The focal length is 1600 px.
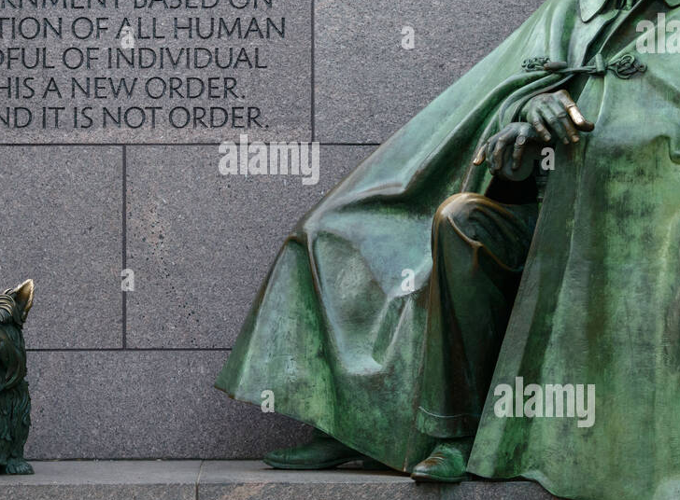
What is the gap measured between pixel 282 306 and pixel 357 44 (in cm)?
186

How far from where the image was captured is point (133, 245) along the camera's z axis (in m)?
8.78

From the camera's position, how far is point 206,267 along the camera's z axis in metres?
8.80

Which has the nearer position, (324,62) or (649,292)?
(649,292)

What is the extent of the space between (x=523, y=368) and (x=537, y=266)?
0.46 meters

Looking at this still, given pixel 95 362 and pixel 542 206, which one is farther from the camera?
pixel 95 362

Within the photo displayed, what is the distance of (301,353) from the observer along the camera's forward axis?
25.2 ft

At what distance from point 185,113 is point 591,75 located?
2474mm

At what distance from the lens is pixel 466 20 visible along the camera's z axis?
8897 millimetres

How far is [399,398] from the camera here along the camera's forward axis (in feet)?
24.6

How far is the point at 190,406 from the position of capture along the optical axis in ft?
28.8

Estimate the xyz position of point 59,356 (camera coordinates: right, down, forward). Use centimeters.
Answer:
(-154, 59, 875)

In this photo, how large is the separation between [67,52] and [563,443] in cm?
358

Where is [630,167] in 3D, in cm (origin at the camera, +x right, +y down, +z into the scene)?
(128, -37, 710)

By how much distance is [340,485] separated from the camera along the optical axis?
23.7 feet

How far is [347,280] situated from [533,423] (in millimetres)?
1158

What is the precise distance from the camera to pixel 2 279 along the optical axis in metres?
8.72

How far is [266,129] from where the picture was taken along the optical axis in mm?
8865

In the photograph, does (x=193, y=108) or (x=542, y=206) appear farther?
(x=193, y=108)

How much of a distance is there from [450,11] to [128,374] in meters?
2.69

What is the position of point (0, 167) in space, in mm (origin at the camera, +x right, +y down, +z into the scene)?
(-1871, -455, 8728)
